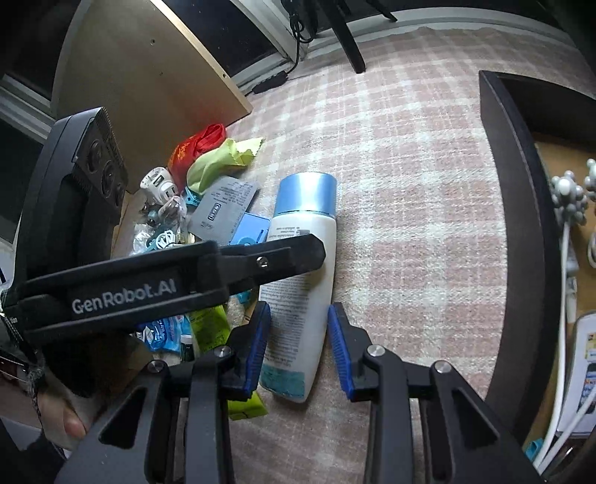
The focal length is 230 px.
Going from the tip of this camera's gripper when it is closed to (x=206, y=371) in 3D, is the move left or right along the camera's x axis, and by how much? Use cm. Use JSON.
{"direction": "left", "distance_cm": 3.3}

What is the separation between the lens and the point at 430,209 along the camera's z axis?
124 mm

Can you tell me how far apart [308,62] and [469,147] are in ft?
0.942

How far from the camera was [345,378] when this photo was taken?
7.1 centimetres

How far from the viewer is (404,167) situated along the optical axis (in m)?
0.142

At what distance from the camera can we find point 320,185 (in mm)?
134

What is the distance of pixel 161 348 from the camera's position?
0.722ft

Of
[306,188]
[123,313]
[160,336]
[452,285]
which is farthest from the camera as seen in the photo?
[160,336]

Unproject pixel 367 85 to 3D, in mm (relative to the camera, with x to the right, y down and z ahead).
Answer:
(72, -169, 188)

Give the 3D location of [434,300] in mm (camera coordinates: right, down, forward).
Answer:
(74, 29, 108)

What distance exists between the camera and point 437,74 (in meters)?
0.145

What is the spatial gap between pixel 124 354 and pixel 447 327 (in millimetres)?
166

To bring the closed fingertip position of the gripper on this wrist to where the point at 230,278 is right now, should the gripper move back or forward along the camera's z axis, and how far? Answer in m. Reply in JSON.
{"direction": "back", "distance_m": 0.054}

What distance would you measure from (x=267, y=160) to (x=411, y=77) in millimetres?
178

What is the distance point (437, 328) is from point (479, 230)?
0.202 feet

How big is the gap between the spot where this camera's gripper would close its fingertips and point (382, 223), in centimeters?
7.4

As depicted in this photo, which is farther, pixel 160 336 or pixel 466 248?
pixel 160 336

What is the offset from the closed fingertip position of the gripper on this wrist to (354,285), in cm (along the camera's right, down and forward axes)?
(3.3, -1.3, 0.8)

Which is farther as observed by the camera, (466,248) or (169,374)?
(466,248)

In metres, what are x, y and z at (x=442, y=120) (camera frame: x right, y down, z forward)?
(0.113, -0.101, 0.134)

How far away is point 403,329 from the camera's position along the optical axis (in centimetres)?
11.2

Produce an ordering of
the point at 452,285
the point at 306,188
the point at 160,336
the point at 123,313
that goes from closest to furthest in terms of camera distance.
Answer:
the point at 123,313, the point at 452,285, the point at 306,188, the point at 160,336

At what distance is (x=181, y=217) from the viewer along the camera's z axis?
25.8 centimetres

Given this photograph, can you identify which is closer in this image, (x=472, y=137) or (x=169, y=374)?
(x=169, y=374)

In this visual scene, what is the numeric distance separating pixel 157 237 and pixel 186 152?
12.6 centimetres

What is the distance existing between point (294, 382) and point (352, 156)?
0.165 m

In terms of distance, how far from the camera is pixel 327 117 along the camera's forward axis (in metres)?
0.201
